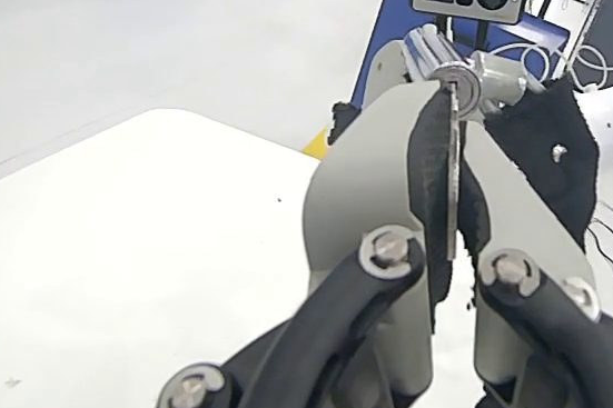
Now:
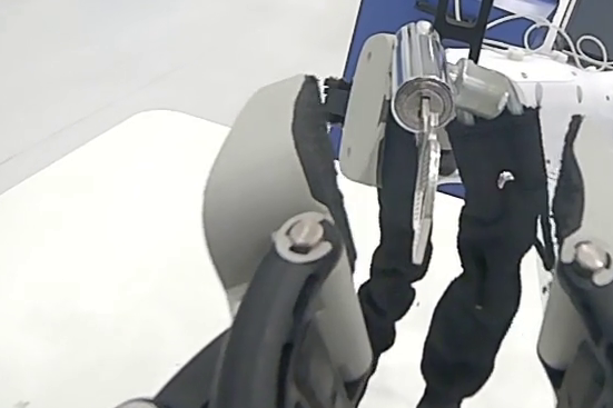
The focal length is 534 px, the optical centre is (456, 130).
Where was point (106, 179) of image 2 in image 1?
[115, 169]
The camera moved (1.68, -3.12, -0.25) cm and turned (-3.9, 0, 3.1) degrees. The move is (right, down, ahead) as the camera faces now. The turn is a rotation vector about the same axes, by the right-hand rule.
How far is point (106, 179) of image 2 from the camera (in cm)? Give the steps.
Same point in image 1: (115, 169)
Lens distortion: too large to triangulate
Depth ~ 59.9 cm
